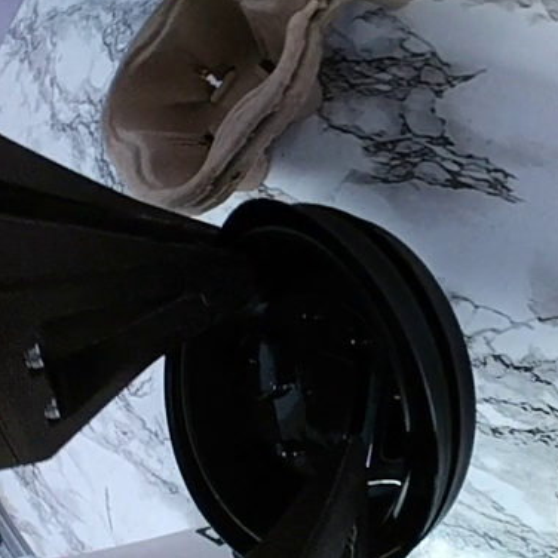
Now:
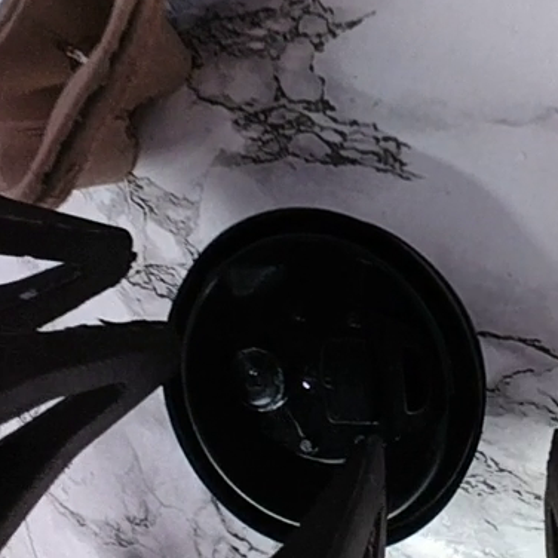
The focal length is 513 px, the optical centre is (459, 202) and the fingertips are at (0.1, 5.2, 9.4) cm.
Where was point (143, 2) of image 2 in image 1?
[308, 48]
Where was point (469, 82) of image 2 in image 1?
out of view
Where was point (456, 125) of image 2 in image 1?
[550, 162]
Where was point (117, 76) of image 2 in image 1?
[286, 105]
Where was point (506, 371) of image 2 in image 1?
out of view
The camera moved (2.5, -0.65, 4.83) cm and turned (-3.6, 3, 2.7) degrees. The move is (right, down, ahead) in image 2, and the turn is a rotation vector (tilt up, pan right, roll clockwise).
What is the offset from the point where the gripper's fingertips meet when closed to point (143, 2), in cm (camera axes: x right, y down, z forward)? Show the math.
In image 1: (308, 48)
Lens distortion: too large to triangulate
Depth by eye ≈ 12.3 cm
Right of the camera ≈ -9.3 cm
Down from the camera ≈ -5.9 cm
From the fingertips = (right, down, depth) - fingertips = (-9.3, -5.9, 12.3) - (0.1, 5.2, 9.4) = (-9.4, -11.1, 2.9) cm
Would closing now pinch that exact spot? no
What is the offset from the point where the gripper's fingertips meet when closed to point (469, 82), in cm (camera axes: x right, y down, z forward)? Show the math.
In image 1: out of view, so can't triangulate
Depth by eye ≈ 14.9 cm
Right of the camera = (x - centre x) * depth / focal length = (469 - 459) * 14.9 / 513 = 0.3 cm
Down from the camera = (y - centre y) * depth / focal length = (82 - 202) * 14.9 / 513 = -3.5 cm
From the fingertips = (right, down, depth) - fingertips = (0.3, -3.5, 14.9) - (0.1, 5.2, 9.4) = (0.2, -8.7, 5.5) cm
Would closing now pinch that exact spot? no
